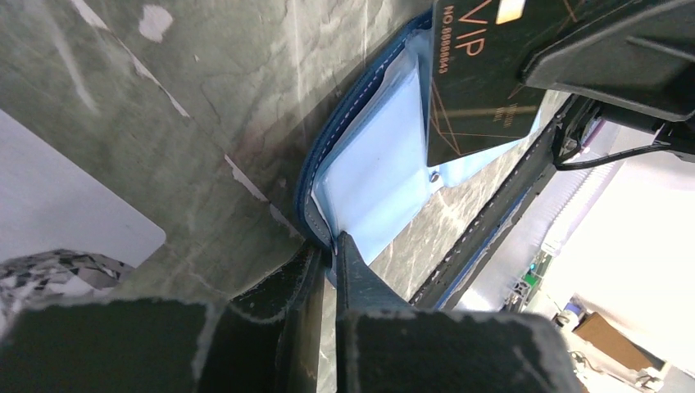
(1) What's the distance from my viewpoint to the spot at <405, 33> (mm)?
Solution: approx. 127 mm
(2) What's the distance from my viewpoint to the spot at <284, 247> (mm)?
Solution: approx. 140 mm
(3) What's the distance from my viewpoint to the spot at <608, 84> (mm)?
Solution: approx. 144 mm
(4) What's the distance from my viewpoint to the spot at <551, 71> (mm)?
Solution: approx. 134 mm
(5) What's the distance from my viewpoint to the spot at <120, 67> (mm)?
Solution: approx. 74 mm
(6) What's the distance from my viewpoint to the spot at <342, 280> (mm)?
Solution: approx. 93 mm
